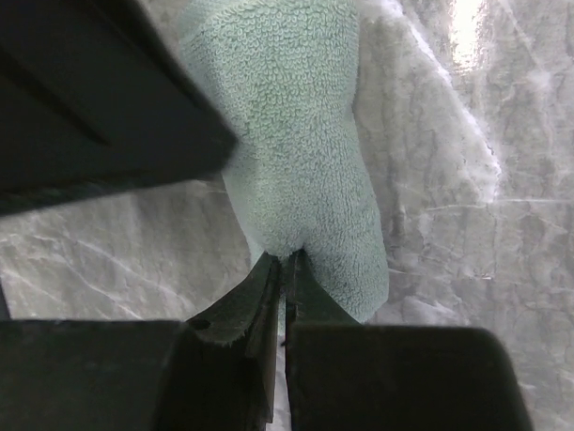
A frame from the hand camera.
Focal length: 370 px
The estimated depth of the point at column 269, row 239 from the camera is 14 cm.
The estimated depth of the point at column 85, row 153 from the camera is 7 cm.
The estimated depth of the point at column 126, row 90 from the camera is 7 cm.
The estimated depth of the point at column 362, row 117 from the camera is 16 cm.
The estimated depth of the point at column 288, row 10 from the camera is 11 cm.
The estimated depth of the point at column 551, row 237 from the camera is 15 cm.
